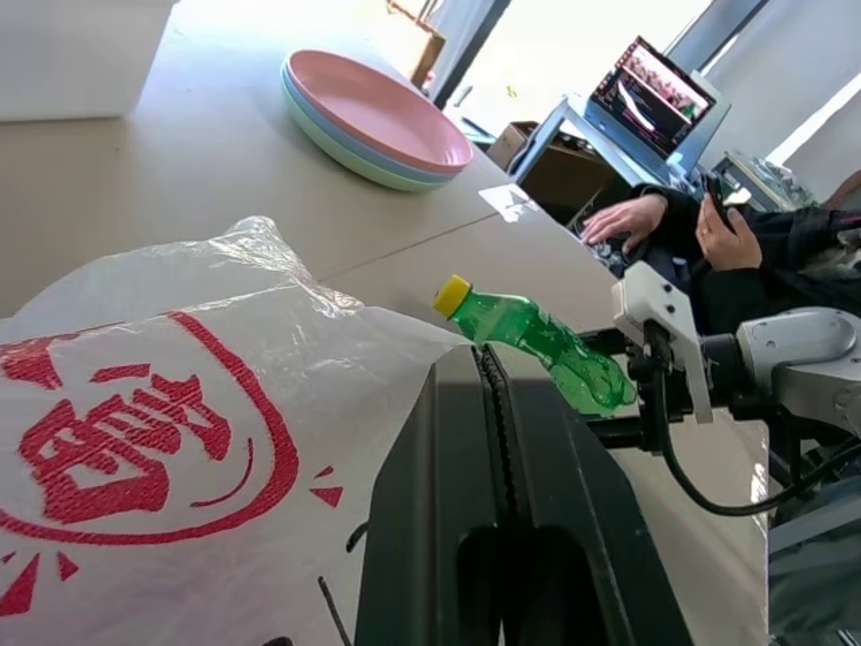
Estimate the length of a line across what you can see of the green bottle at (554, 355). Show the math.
Real span ≈ 14.3 cm
Opposite edges: (445, 284), (627, 403)
Span in the image = √((627 − 445)² + (403 − 284)²) = 217 px
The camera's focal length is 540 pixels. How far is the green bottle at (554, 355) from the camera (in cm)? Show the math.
Depth = focal length × real span / span in the image = 540 × 14.3 / 217 = 35.6 cm
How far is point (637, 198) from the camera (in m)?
0.947
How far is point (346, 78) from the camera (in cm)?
52.6
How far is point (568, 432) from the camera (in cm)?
7.0
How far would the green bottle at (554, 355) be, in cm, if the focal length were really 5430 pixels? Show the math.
Depth = focal length × real span / span in the image = 5430 × 14.3 / 217 = 357.8 cm
